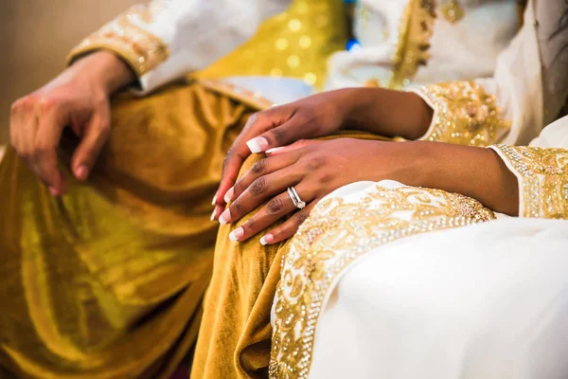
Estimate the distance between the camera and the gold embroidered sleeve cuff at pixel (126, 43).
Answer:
994 mm
